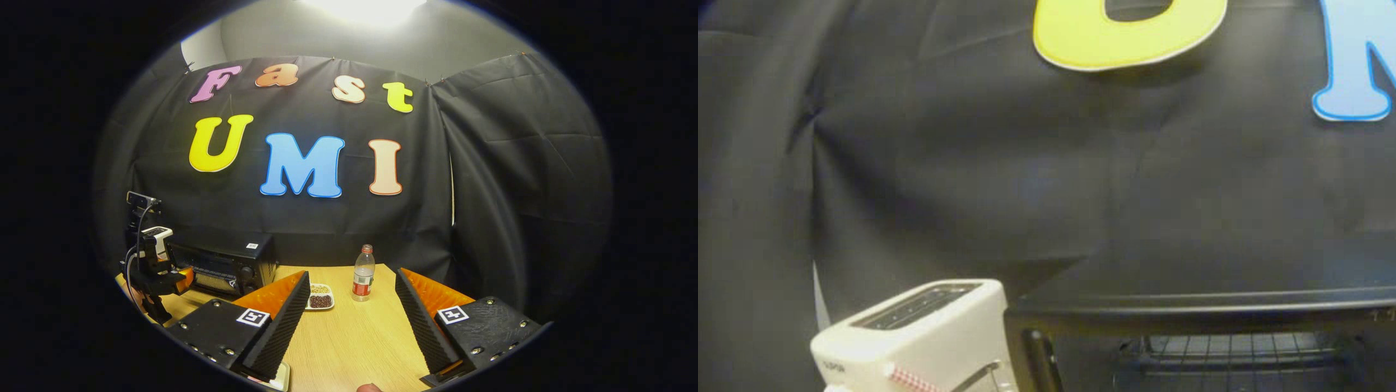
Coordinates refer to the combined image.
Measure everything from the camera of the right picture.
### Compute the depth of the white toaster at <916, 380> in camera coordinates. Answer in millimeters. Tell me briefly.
From the lens, the white toaster at <916, 380> is about 293mm away.

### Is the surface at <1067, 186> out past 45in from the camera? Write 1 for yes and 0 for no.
0

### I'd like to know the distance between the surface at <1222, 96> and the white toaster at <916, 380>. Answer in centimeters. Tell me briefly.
The surface at <1222, 96> and the white toaster at <916, 380> sit about 50cm from each other.

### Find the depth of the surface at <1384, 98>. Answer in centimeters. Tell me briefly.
The surface at <1384, 98> lies at roughly 40cm from the camera.

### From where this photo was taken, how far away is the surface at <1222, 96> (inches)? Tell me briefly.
The estimated depth of the surface at <1222, 96> from the camera is 19in.

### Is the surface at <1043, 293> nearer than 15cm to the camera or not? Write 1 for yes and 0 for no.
0

